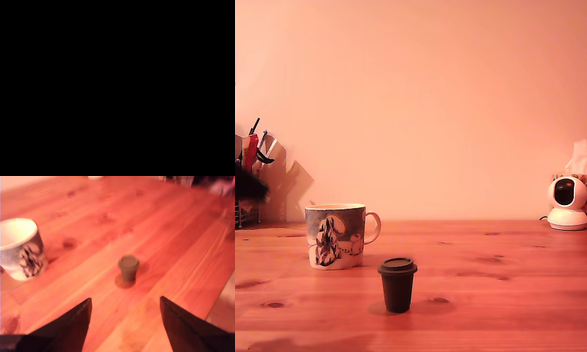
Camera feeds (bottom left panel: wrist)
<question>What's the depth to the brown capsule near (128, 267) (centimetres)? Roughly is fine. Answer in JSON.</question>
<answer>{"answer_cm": 26}</answer>
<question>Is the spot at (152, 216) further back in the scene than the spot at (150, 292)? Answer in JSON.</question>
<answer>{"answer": true}</answer>
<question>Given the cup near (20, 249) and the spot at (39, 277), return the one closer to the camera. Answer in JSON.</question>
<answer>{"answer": "cup near (20, 249)"}</answer>
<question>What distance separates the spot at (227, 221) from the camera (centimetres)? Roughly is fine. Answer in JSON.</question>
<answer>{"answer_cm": 41}</answer>
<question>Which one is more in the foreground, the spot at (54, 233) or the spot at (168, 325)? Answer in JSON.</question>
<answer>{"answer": "spot at (168, 325)"}</answer>
